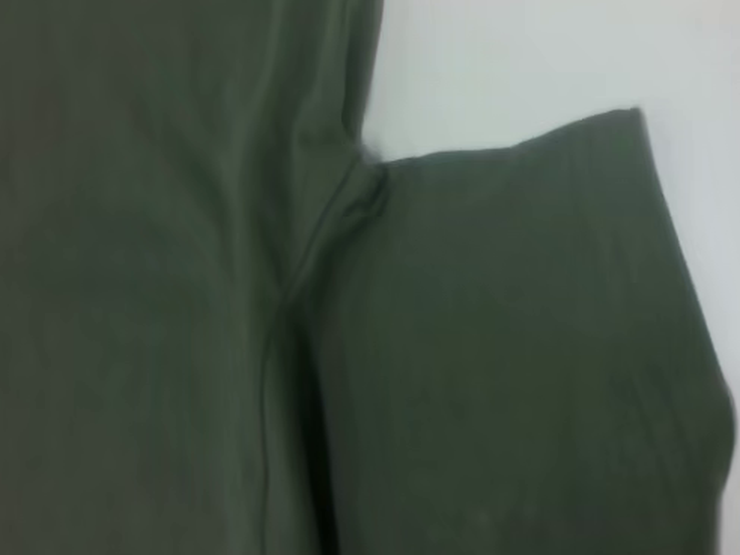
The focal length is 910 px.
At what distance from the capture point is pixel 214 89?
30.6 centimetres

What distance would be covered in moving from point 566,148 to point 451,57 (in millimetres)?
49

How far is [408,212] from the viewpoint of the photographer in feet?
0.841

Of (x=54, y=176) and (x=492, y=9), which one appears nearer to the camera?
(x=492, y=9)

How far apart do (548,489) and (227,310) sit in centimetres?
10.9

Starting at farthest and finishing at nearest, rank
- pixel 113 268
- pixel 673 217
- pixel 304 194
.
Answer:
pixel 113 268 → pixel 304 194 → pixel 673 217

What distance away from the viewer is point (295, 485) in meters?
0.244

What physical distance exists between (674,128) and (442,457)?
0.104 meters

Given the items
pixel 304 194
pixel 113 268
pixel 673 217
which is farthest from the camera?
pixel 113 268

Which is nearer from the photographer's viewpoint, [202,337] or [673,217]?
[673,217]

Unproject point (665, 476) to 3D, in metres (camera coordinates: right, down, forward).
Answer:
(0.068, 0.046, 0.207)

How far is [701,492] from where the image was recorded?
0.203m

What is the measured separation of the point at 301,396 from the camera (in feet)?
0.823

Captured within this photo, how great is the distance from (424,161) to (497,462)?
88 mm

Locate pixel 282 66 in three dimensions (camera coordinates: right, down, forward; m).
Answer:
(-0.027, -0.064, 0.282)

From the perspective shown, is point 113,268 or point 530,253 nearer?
point 530,253

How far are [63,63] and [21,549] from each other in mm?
172

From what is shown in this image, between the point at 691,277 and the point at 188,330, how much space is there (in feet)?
0.479

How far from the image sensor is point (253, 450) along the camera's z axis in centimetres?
25.5

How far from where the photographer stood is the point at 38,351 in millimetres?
302

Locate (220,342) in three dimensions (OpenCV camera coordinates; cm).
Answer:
(-4.4, 1.9, 27.1)

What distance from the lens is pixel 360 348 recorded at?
0.818 feet

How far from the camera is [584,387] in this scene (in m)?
0.221
